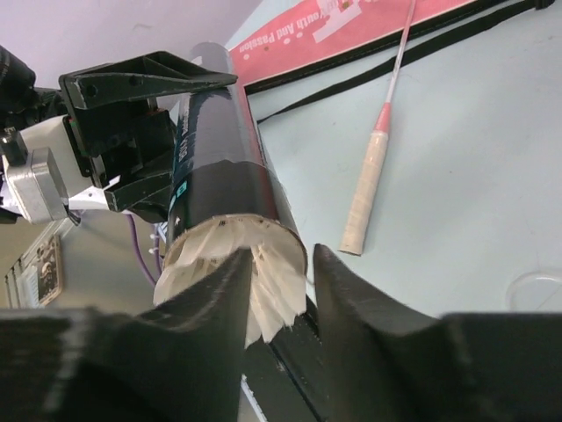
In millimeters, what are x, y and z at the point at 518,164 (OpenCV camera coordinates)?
(259, -53, 376)

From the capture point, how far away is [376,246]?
16.83 inches

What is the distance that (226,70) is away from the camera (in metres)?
0.35

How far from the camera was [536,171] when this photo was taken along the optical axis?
1.199 ft

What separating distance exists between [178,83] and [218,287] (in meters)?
0.22

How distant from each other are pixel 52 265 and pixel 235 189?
0.78 meters

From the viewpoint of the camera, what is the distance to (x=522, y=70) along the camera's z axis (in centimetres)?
40.2

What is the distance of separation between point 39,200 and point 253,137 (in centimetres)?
14.4

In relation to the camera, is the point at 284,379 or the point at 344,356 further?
the point at 284,379

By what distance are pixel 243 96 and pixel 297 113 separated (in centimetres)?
28.2

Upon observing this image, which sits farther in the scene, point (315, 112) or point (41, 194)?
point (315, 112)

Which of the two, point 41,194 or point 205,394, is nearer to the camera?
point 205,394

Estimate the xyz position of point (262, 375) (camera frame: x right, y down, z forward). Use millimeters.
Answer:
(-29, 213, 447)

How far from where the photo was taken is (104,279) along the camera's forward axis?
668 mm

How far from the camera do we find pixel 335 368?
98 mm

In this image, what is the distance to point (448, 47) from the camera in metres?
0.46

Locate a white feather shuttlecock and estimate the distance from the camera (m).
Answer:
(277, 281), 0.161 m

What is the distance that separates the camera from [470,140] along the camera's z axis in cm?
40.8
